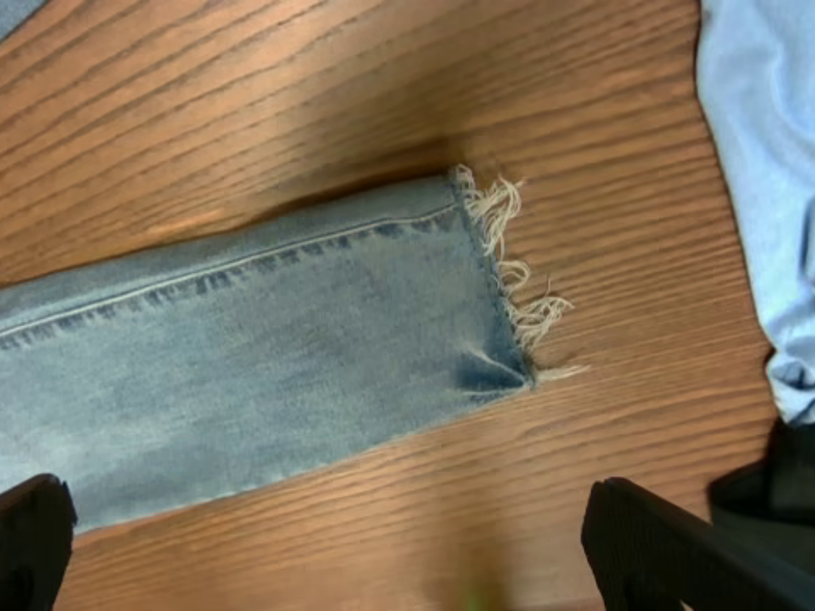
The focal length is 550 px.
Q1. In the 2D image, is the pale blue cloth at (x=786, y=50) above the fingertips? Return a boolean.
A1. True.

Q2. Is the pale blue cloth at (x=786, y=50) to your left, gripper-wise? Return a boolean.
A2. False

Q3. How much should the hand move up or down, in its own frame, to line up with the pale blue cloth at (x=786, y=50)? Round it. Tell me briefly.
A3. Approximately 3 inches up.

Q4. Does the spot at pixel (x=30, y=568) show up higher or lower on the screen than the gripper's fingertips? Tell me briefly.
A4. The spot at pixel (x=30, y=568) is lower in the frame.

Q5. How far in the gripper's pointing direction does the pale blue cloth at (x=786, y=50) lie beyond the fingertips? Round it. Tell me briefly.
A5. 6 inches forward.

